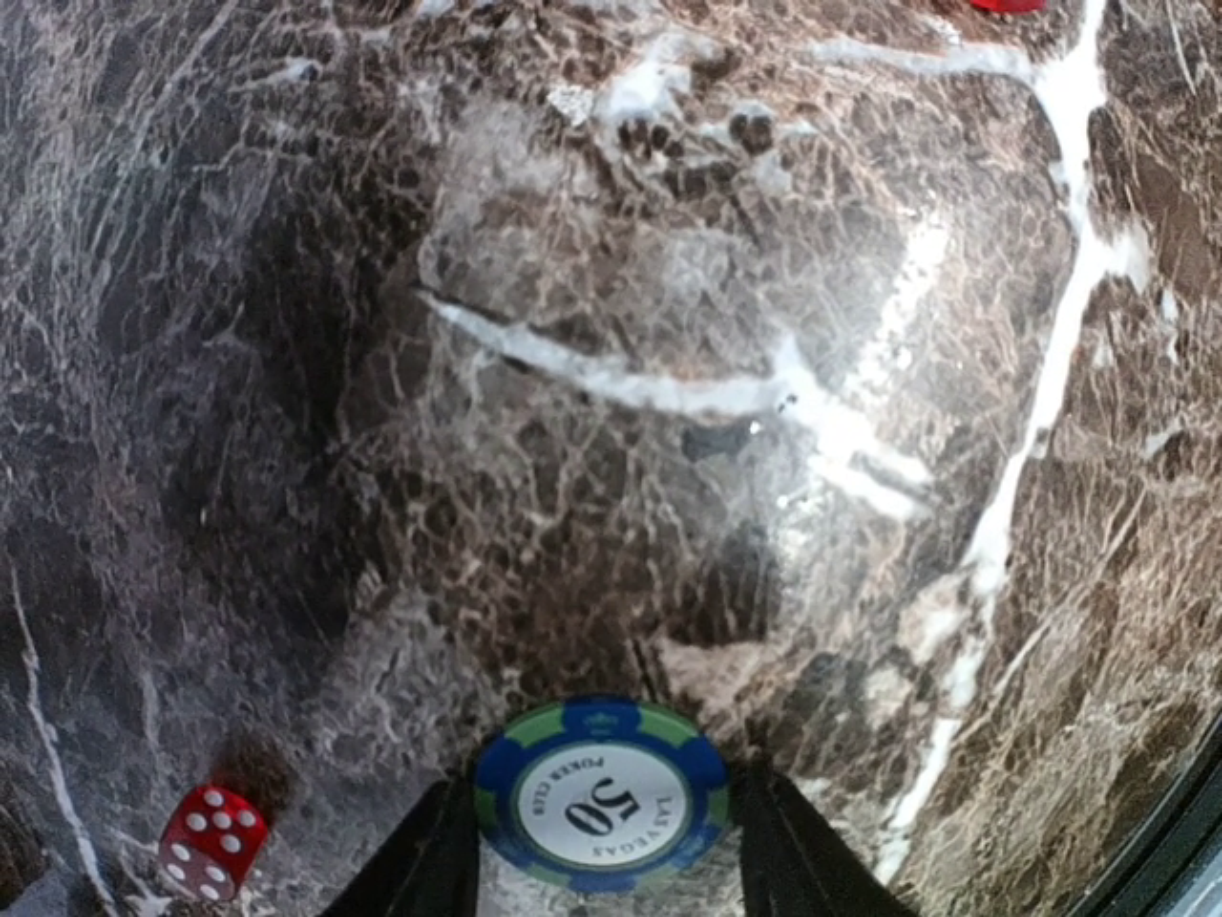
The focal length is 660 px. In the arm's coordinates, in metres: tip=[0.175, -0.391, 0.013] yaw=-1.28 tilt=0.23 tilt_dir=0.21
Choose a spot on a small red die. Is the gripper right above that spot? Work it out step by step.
Small red die: pixel (214, 835)
Where the gripper would land: (610, 808)
Error right in the image ~ -0.067 m
Error up in the image ~ -0.006 m
Image right, in the arm's axes = (cos(yaw), sin(yaw)) = (cos(-1.28), sin(-1.28)) = (0.287, -0.958)
Image up, in the arm's axes = (-sin(yaw), cos(yaw)) = (0.958, 0.287)
Move = error right * image right + error up * image up = -0.067 * (0.287, -0.958) + (-0.006) * (0.958, 0.287) = (-0.025, 0.062) m
New position = tip + move = (0.175, -0.391) + (-0.025, 0.062) = (0.150, -0.329) m
Length of the move = sqrt((-0.025)**2 + 0.062**2) = 0.067 m
Lined up (within 0.02 m)? 0.067 >= 0.02, so no
